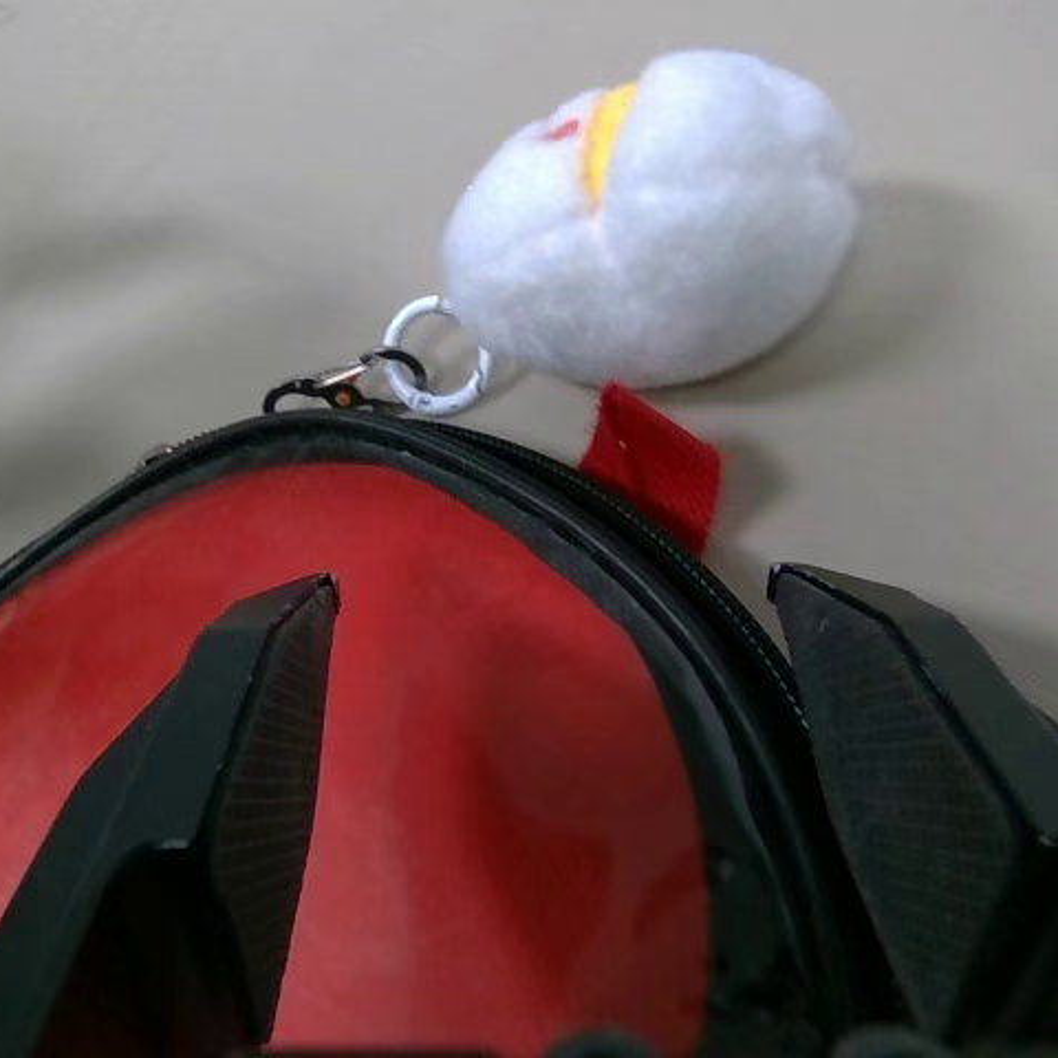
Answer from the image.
How much jaw opening does the small white-and-yellow plush ball require in cm? -> ~6.7 cm
Report the depth value at the small white-and-yellow plush ball. In cm, please. -> ~12.8 cm
